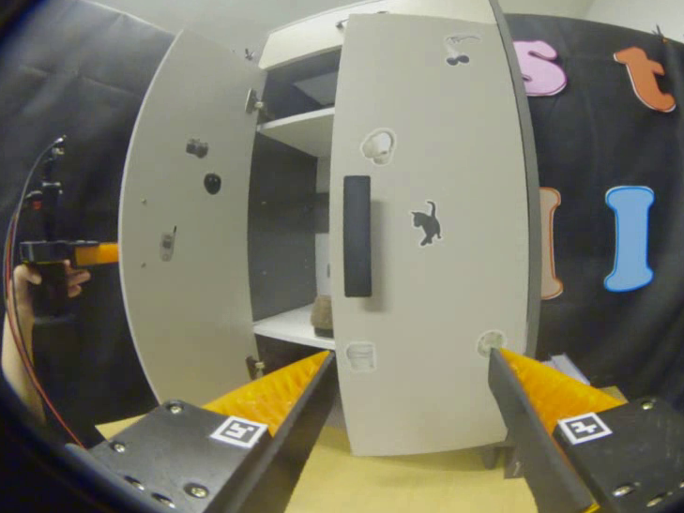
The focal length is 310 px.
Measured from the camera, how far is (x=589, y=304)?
596 mm

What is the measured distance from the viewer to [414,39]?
1.027 feet

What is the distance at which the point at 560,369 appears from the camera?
1.456ft

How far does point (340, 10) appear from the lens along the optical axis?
47.3cm

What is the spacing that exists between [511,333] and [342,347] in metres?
0.228

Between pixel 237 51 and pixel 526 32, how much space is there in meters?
0.846

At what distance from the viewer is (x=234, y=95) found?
1.620 ft

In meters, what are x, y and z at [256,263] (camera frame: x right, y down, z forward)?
(-0.184, 0.018, 0.629)

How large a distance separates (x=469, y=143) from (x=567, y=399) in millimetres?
354

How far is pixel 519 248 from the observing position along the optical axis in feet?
1.131

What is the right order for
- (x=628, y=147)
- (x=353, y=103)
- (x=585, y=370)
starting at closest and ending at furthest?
(x=353, y=103), (x=628, y=147), (x=585, y=370)

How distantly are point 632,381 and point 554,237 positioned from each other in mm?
648

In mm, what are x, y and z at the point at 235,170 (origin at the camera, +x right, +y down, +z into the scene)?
(-215, -182, 543)

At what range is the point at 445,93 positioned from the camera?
325mm

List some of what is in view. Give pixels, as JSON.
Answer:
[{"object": "shoe cabinet", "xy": [382, 13]}, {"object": "yellow wood table", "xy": [391, 496]}]

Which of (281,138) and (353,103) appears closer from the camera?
(353,103)

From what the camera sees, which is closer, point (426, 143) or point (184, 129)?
point (426, 143)

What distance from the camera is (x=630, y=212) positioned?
506mm
